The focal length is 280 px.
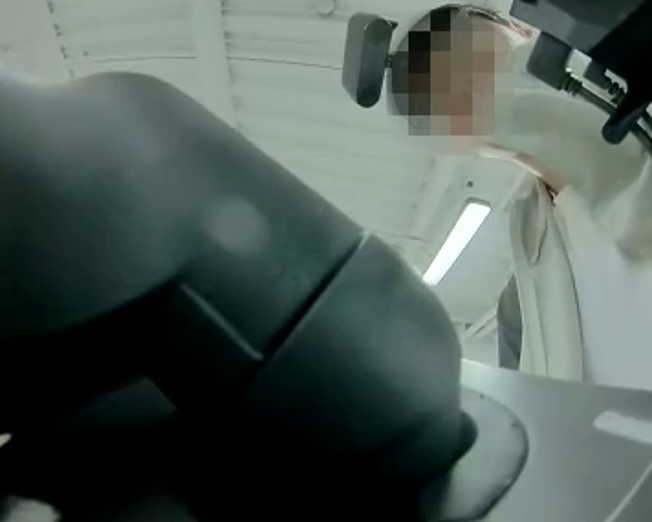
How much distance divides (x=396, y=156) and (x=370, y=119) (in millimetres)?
374

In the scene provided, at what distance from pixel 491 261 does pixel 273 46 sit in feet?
9.528

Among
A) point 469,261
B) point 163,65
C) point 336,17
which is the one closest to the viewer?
point 336,17

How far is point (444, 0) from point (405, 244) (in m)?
2.193

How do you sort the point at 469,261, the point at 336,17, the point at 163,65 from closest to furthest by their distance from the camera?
the point at 336,17
the point at 163,65
the point at 469,261

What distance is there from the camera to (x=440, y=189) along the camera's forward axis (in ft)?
7.061

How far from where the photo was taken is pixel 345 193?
8.069 ft

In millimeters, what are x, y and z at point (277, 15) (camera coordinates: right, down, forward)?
(-318, -1512, 1294)

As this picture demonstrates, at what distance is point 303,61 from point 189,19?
35.23 inches

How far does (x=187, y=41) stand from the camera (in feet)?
4.901

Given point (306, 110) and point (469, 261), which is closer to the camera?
point (306, 110)

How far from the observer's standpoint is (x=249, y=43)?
147.6 centimetres

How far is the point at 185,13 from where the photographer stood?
131.7cm

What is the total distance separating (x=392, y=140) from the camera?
189.9cm

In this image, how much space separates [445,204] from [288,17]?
1924 mm

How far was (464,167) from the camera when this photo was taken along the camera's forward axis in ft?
6.350

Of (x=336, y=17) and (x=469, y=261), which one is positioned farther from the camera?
(x=469, y=261)

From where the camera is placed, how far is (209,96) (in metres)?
1.835

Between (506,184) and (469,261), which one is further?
(469,261)

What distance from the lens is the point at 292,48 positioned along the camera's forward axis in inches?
57.88

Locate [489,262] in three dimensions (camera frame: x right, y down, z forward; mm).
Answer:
(1797, 68, 2796)

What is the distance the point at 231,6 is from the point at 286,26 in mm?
407

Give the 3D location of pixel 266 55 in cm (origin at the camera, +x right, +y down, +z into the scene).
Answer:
(-42.0, -138.1, 153.7)
